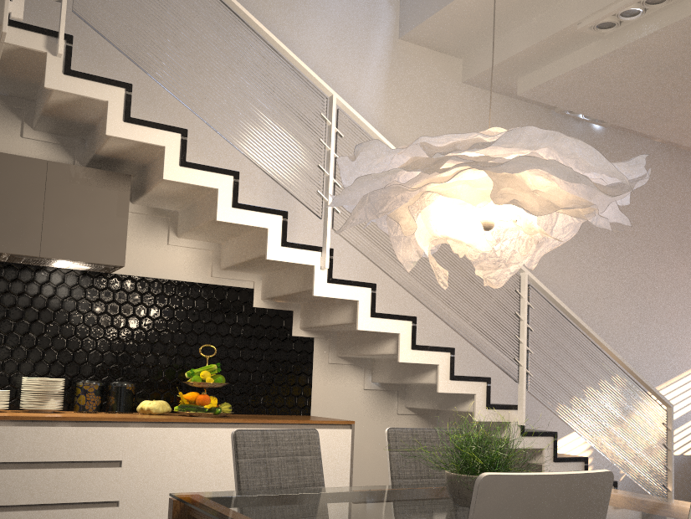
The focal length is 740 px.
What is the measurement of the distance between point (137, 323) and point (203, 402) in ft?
2.24

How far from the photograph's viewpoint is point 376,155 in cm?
248

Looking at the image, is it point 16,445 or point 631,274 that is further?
point 631,274

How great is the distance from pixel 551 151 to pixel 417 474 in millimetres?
1633

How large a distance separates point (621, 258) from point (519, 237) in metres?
4.42

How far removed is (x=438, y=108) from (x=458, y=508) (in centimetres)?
406

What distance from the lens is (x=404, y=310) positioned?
5492 mm

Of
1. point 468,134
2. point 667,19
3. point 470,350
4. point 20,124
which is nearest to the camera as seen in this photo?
point 468,134

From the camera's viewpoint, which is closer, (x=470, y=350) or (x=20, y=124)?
(x=20, y=124)

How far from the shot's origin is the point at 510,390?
5905mm

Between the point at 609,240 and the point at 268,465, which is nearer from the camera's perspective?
the point at 268,465

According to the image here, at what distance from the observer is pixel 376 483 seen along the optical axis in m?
5.19

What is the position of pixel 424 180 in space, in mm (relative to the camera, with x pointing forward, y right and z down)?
(2485, 263, -261)

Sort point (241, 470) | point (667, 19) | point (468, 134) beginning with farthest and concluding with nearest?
1. point (667, 19)
2. point (241, 470)
3. point (468, 134)

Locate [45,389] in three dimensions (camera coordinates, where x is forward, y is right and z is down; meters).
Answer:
(3.94, -1.61, 0.70)

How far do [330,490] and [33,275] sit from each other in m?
2.45

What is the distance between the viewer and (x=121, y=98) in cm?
374

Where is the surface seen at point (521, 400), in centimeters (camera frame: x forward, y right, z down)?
(471, 113, 91)

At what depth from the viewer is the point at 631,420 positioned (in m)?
5.19

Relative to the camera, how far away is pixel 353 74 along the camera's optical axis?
5.53 metres

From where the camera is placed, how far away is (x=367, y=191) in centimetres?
256

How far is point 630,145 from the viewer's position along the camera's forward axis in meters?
6.97

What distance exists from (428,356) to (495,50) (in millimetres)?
2570
